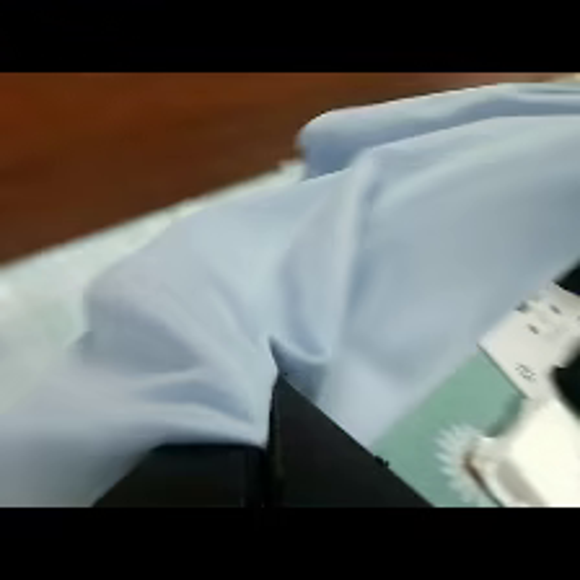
Identify whichever of the point at (37, 353) and the point at (511, 482) lies farther from the camera. The point at (511, 482) is deeper.
distance from camera to the point at (519, 407)? [m] The camera is 0.907 m from the point at (519, 407).
what depth is the point at (53, 244) at
[m] Roughly 0.745 m.
